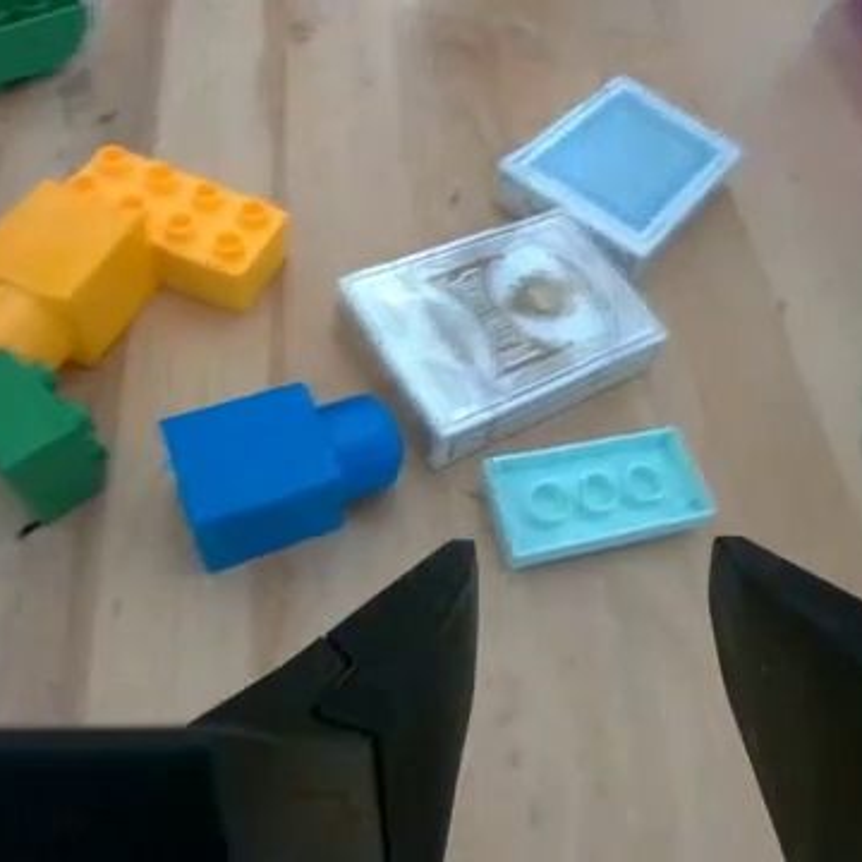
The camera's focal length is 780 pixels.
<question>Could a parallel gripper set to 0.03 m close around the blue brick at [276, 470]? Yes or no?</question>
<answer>no</answer>
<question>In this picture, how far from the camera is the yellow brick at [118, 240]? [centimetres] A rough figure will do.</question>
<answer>The depth is 22 cm.</answer>
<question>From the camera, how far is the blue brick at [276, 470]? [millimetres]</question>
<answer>It's roughly 192 mm from the lens.</answer>
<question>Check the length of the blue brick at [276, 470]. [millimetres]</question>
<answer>It's about 58 mm long.</answer>
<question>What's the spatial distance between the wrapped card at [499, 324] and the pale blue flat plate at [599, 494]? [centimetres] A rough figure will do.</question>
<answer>Around 6 cm, point to point.</answer>
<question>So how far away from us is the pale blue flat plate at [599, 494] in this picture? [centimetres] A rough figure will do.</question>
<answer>Its depth is about 23 cm.</answer>
